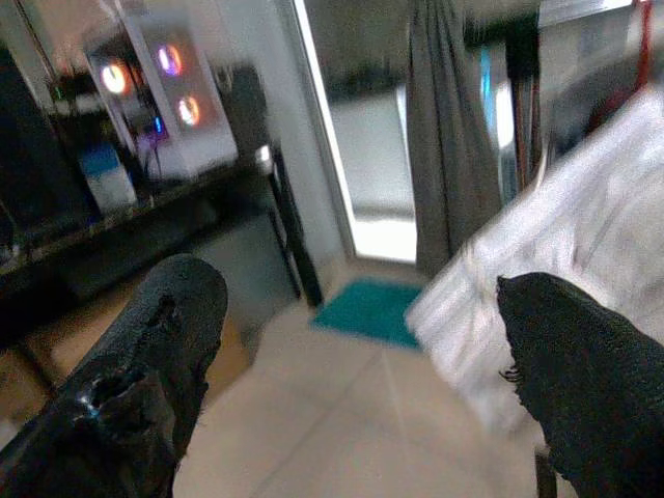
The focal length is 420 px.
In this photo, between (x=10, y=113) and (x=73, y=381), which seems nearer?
(x=73, y=381)

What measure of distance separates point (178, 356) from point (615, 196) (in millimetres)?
255

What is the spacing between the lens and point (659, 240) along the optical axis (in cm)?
21.4

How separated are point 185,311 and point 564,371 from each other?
72 millimetres

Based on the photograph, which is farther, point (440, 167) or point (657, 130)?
point (440, 167)

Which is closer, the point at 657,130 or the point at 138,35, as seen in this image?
the point at 657,130

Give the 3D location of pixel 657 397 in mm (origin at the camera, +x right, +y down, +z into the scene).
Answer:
(46, 22, 59)

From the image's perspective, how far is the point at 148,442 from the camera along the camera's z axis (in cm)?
6.3

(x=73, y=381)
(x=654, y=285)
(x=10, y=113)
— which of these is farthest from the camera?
(x=10, y=113)

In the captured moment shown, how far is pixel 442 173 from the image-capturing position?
116.3 cm

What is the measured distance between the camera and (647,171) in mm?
231

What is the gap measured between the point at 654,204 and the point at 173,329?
24.9cm

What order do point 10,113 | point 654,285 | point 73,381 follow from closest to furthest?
point 73,381 → point 654,285 → point 10,113

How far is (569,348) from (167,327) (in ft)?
0.235

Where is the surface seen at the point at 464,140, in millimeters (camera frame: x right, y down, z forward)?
(345, -270, 1090)

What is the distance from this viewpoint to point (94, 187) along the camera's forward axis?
1081 mm

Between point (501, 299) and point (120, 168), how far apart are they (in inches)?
47.62

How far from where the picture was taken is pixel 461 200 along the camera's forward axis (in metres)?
1.148

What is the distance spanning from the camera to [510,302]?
95mm

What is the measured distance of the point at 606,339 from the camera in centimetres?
6.9

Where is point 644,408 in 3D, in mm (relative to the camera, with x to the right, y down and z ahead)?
(45, 24, 60)

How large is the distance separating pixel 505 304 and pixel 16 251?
1.072 meters

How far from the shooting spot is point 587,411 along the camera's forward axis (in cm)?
7.1
